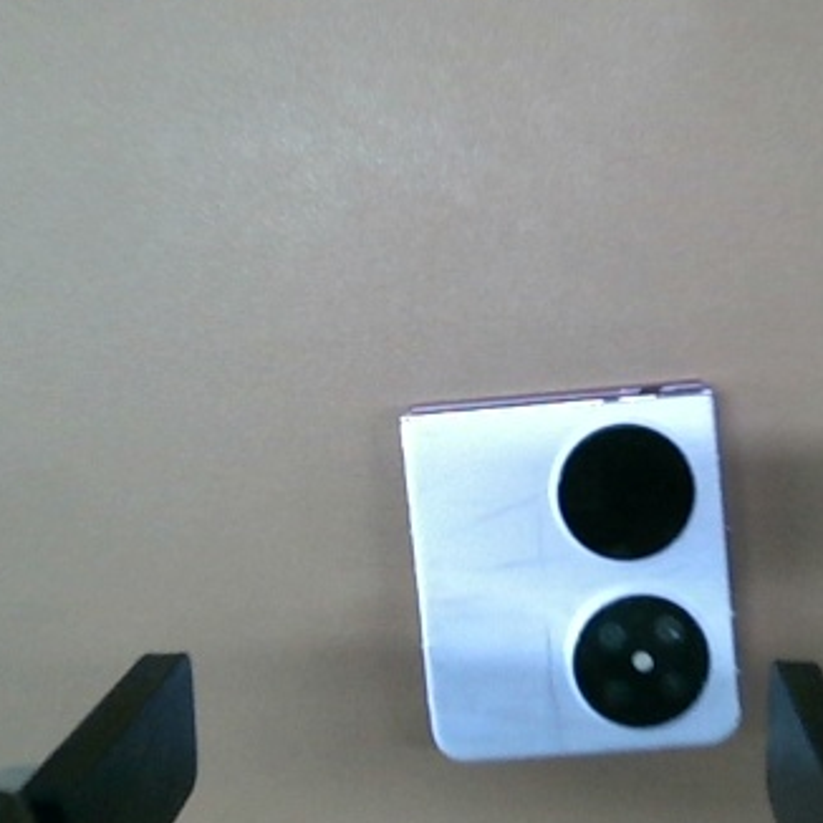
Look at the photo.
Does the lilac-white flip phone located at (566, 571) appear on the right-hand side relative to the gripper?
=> yes
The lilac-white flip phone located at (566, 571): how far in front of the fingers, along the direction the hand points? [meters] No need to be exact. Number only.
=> 0.06
